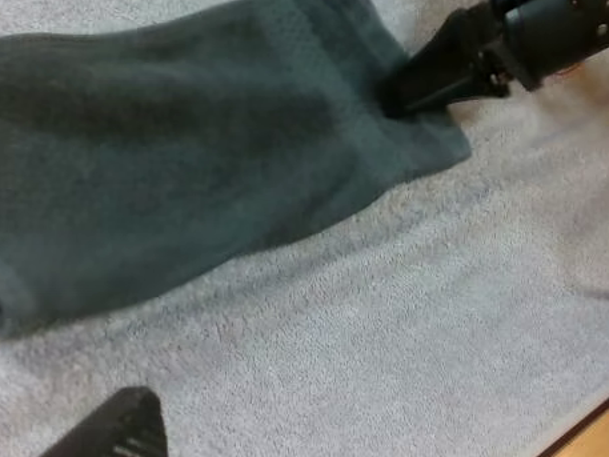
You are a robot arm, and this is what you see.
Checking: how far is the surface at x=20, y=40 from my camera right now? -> Approximately 41.9 cm
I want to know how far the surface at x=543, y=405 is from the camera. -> Approximately 46.3 cm
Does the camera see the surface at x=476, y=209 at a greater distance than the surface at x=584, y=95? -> No
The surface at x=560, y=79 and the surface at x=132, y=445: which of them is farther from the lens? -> The surface at x=560, y=79
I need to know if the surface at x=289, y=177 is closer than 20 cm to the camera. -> No
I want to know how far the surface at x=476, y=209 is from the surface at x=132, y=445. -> Approximately 42.8 cm
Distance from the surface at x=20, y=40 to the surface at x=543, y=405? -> Approximately 34.4 cm
